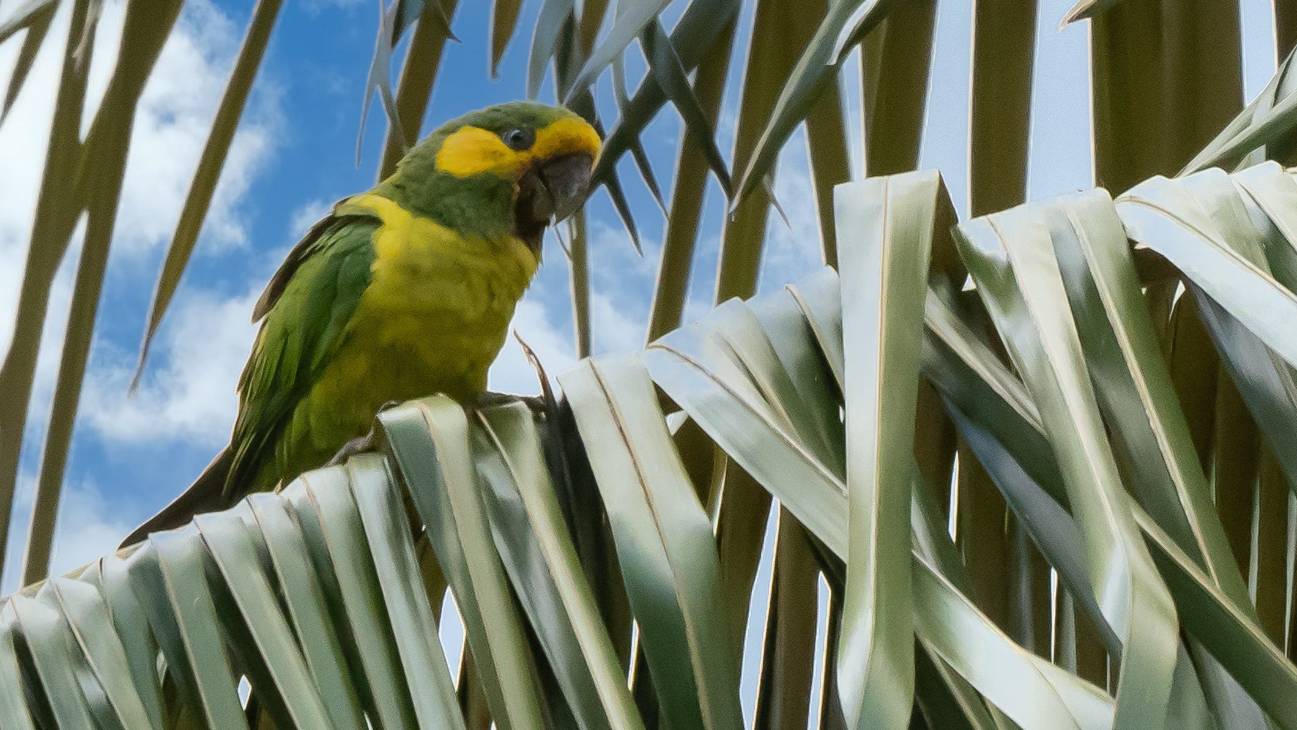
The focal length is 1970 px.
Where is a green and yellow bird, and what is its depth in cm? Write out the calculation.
Location: (397, 294)
Edges: (132, 542), (573, 114)
Apparent size = sqrt((573 - 132)^2 + (542 - 114)^2) = 615 px
Real size: about 31.0 cm
Depth = focal length * real size / apparent size = 1970 * 31.0 / 615 = 99.3 cm
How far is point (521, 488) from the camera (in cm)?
54.7
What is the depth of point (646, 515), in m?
0.513
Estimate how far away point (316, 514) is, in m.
0.568
